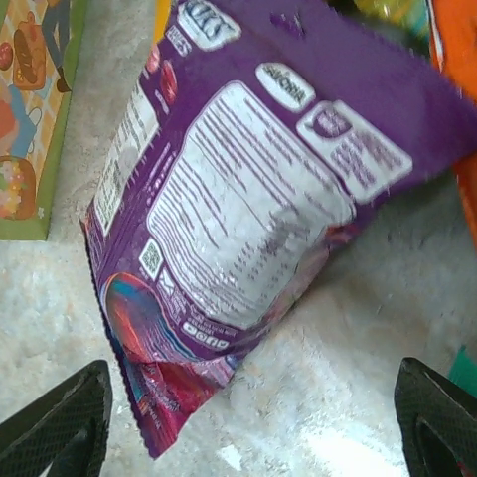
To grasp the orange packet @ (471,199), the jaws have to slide right.
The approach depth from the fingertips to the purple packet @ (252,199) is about 3.1 cm.
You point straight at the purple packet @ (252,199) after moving 0.1 cm left and 3.6 cm up.
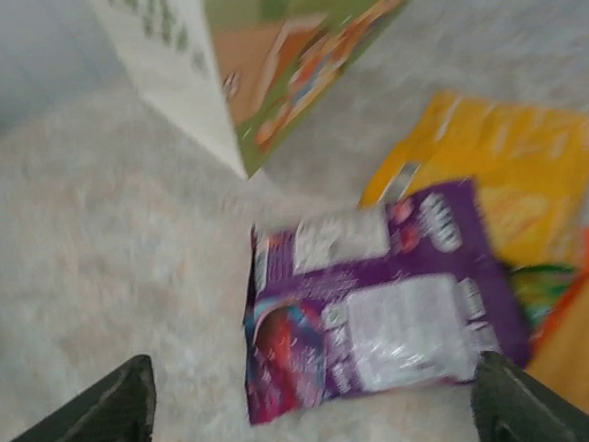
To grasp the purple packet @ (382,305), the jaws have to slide right.
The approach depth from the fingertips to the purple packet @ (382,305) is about 13.3 cm.
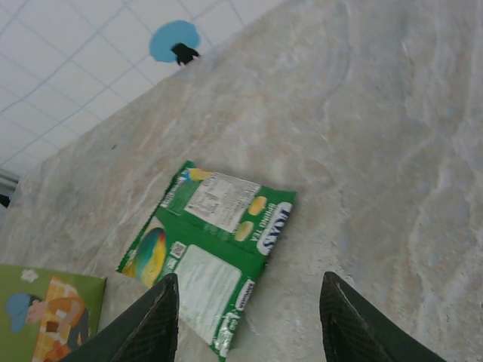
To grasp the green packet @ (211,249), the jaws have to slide left.
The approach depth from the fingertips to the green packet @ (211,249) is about 12.0 cm.
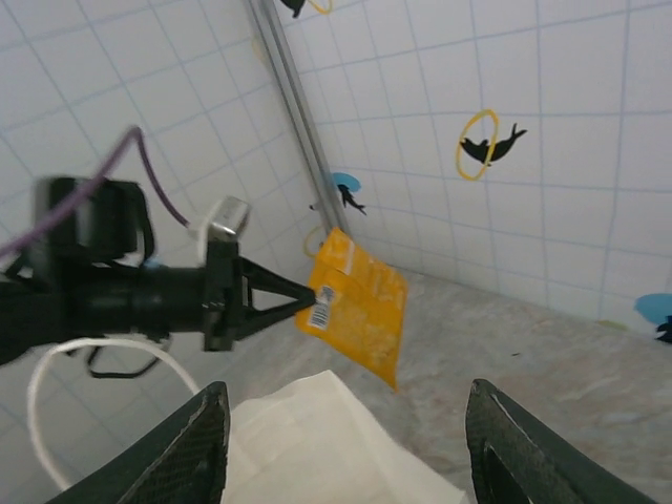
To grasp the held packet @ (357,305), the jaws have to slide right.
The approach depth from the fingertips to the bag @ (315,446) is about 12.5 cm.
